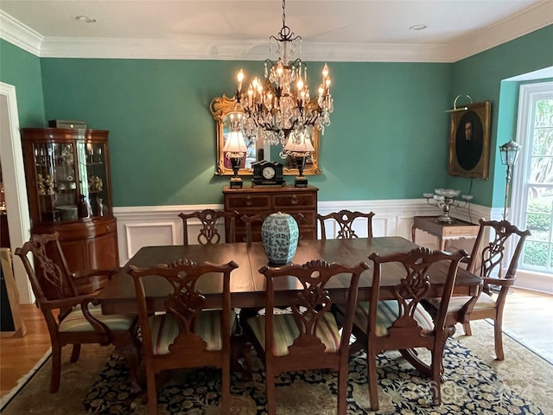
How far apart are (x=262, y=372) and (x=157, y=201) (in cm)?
255

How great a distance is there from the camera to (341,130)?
460 cm

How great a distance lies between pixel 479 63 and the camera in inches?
165

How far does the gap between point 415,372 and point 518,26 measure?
3.19 metres

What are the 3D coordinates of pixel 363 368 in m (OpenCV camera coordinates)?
(0.60, 1.12, 2.68)

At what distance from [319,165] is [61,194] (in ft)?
9.24

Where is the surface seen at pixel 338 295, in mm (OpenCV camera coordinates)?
(344, 488, 2146)

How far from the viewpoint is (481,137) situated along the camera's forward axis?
417 centimetres

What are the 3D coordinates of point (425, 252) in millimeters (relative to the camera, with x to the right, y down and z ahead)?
(786, 235, 2035)

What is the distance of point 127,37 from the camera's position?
13.3ft

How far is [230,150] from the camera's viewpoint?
408 centimetres

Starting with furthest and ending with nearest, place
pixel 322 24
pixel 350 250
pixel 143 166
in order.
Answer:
pixel 143 166 → pixel 322 24 → pixel 350 250

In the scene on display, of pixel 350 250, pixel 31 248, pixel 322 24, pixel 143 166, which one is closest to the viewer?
pixel 31 248

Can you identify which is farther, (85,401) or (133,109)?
(133,109)

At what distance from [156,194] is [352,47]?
2.80 metres

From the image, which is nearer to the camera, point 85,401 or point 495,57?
point 85,401

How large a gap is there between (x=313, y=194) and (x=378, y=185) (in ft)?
3.35

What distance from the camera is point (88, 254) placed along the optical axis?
13.0 ft

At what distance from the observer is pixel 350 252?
2.88 metres

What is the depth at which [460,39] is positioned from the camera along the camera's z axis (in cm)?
427

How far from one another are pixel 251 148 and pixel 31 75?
2.37 m

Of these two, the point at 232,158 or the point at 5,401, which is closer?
the point at 5,401

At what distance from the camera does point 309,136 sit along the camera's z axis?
4.46 metres
